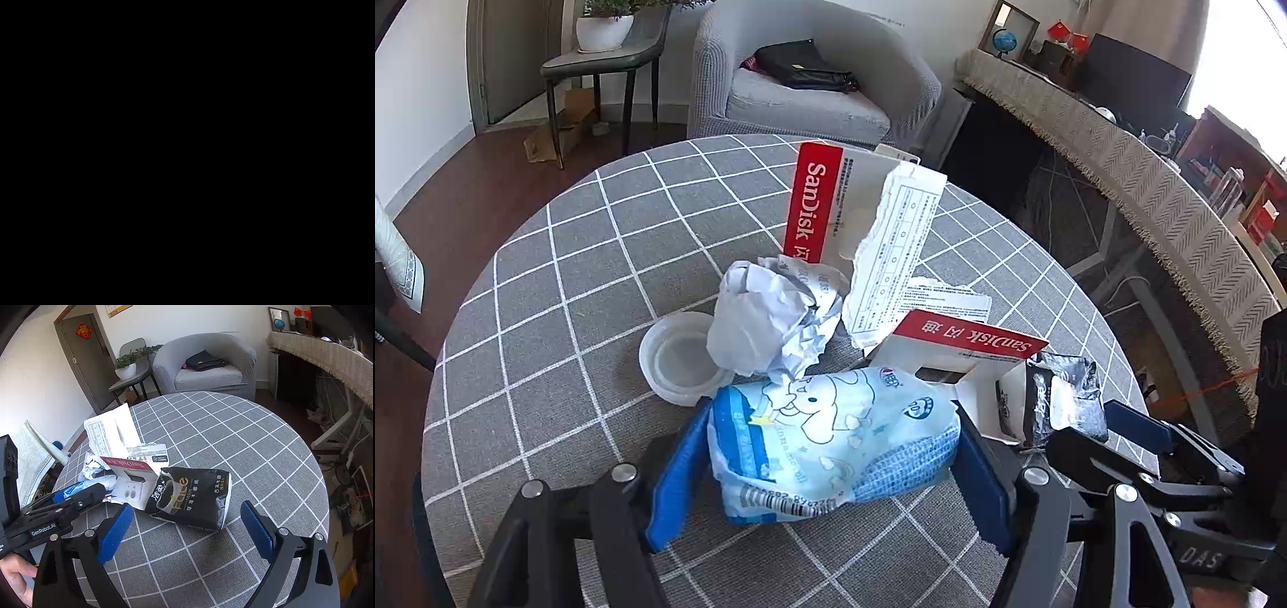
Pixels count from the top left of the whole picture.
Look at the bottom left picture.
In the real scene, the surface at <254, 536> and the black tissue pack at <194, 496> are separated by 6.1 cm, point to point.
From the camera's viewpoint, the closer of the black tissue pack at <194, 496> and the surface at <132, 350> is the black tissue pack at <194, 496>.
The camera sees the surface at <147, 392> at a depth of 163.4 cm.
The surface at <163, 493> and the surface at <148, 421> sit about 18.6 cm from each other.
